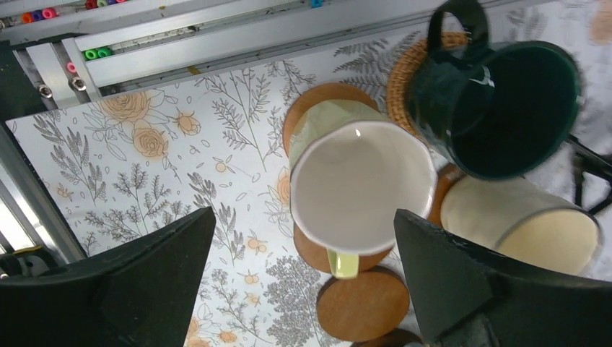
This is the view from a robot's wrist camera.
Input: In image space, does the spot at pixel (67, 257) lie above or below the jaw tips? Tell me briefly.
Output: The spot at pixel (67, 257) appears below the jaw tips in the photo.
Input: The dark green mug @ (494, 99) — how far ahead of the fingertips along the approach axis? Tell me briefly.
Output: 13.6 centimetres forward.
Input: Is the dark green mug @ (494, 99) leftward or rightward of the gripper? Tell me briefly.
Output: For the dark green mug @ (494, 99), it's right.
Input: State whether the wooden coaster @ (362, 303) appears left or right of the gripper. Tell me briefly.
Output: I'm going with right.
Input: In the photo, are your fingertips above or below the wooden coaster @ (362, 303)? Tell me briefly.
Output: The fingertips appear above the wooden coaster @ (362, 303) in the photo.
